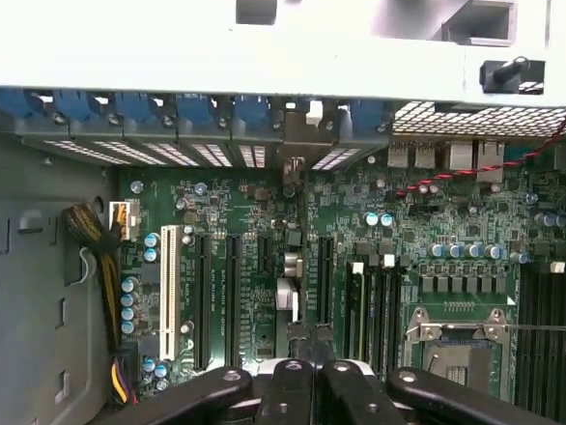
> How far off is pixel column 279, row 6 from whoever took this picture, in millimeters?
265 mm
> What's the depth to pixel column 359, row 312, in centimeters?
25.2 cm
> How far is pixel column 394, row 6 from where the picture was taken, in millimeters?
272 mm
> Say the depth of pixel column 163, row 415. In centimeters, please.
8.2 cm
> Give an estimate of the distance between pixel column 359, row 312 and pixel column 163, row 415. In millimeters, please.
187 mm
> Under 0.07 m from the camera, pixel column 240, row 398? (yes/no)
no
